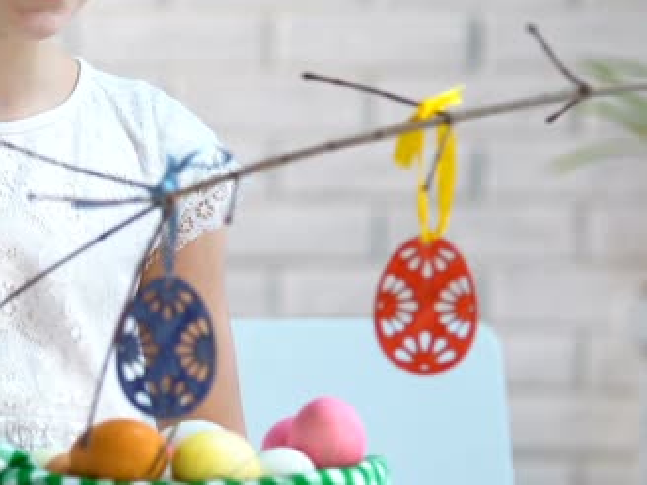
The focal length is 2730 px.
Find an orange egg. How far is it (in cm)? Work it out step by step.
Location: (119, 452)
Edge pixels: (71, 454), (164, 450)
Size in pixels = √((164 - 71)² + (454 - 450)²) = 93 px
Physical size ≈ 5.2 cm
Depth = focal length · physical size / size in pixels = 2730 · 5.2 / 93 = 152.6 cm
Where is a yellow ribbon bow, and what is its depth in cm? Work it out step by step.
Location: (444, 164)
Edge pixels: (431, 241), (436, 95)
Size in pixels = √((436 - 431)² + (241 - 95)²) = 146 px
Physical size ≈ 8.1 cm
Depth = focal length · physical size / size in pixels = 2730 · 8.1 / 146 = 151.5 cm
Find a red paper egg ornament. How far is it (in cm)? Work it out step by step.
Location: (429, 269)
Edge pixels: (423, 373), (434, 97)
Size in pixels = √((434 - 423)² + (373 - 97)²) = 276 px
Physical size ≈ 15.8 cm
Depth = focal length · physical size / size in pixels = 2730 · 15.8 / 276 = 156.3 cm
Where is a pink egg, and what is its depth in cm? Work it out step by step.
Location: (328, 434)
Edge pixels: (294, 416), (363, 452)
Size in pixels = √((363 - 294)² + (452 - 416)²) = 78 px
Physical size ≈ 4.6 cm
Depth = focal length · physical size / size in pixels = 2730 · 4.6 / 78 = 161.0 cm
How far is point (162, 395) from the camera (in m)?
1.486
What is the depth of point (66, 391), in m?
2.220
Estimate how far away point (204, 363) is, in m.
1.475
